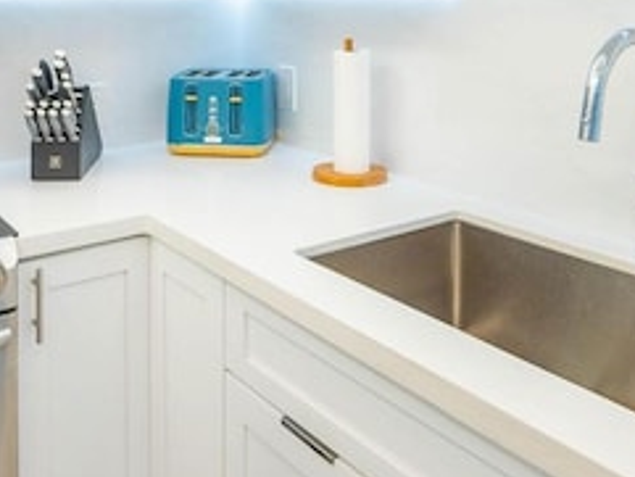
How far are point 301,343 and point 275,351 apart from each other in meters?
0.08

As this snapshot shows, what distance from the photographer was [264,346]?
132 centimetres

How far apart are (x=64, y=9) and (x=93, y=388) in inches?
40.4

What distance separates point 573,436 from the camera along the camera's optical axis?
2.88ft

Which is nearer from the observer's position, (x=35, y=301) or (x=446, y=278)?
(x=35, y=301)

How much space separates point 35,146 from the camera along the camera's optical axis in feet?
5.74

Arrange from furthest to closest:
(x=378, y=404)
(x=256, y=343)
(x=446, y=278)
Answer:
(x=446, y=278), (x=256, y=343), (x=378, y=404)

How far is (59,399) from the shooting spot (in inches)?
59.3

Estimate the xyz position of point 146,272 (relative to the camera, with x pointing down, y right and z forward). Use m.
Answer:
(0.07, -0.36, 1.59)

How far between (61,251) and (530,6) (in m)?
1.06

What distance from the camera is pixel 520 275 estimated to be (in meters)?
1.61

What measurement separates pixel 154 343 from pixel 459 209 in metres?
0.71

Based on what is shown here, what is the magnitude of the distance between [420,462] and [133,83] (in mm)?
1450

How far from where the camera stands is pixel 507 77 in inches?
66.3

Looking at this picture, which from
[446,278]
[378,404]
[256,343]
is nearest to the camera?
[378,404]

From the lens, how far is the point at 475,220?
1679 mm

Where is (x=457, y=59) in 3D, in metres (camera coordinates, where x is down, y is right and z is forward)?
(-0.41, 0.30, 1.77)

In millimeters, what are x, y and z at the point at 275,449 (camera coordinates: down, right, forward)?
(338, -81, 1323)

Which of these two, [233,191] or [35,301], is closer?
[35,301]

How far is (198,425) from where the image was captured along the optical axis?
4.95 feet

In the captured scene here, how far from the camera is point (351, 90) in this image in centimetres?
183

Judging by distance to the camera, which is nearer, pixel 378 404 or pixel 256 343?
pixel 378 404

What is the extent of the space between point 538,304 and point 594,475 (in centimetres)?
76
